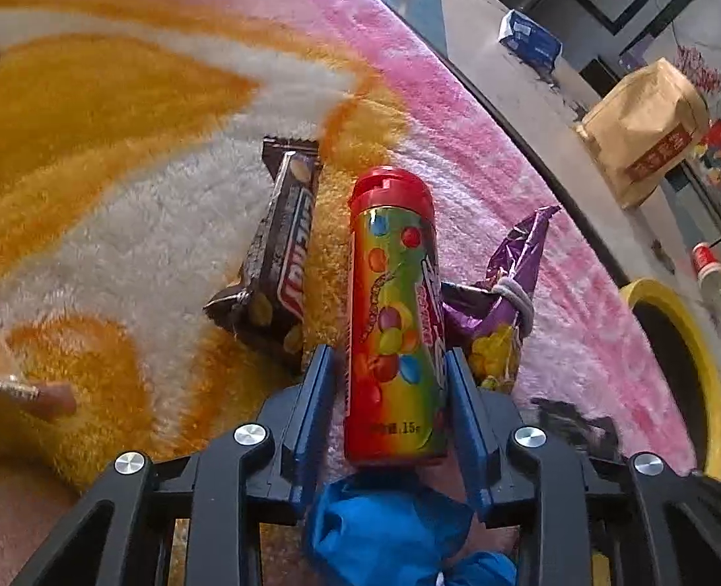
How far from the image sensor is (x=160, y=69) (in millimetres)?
143

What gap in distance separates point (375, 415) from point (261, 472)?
0.122 feet

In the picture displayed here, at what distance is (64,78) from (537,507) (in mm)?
210

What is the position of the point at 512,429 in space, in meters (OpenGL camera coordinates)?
(0.035, -0.032, -0.086)

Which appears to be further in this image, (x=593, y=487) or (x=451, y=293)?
(x=451, y=293)

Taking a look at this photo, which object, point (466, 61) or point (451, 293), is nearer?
point (451, 293)

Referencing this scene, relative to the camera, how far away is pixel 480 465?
77mm

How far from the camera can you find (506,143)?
23.4cm

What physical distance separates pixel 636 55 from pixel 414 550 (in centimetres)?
235.3

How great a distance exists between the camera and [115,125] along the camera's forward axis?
4.86 inches

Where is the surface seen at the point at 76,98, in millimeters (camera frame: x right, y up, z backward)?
(-116, 74, -119)

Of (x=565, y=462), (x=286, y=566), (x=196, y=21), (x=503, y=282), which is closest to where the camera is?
(x=565, y=462)

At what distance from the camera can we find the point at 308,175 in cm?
13.0

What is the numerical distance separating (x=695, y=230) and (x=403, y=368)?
3.920 feet

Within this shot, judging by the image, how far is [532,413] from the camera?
143 millimetres

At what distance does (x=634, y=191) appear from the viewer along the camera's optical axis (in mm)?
594

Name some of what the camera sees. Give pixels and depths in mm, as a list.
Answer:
- brown paper bag (648, 129): 519 mm
- red cup (708, 261): 654 mm
- brown chocolate bar (282, 261): 114 mm
- blue packet (529, 37): 732 mm
- purple snack bag (506, 302): 124 mm
- red-capped colourful candy tube (394, 314): 112 mm

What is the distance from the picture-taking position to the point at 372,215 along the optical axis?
124 millimetres
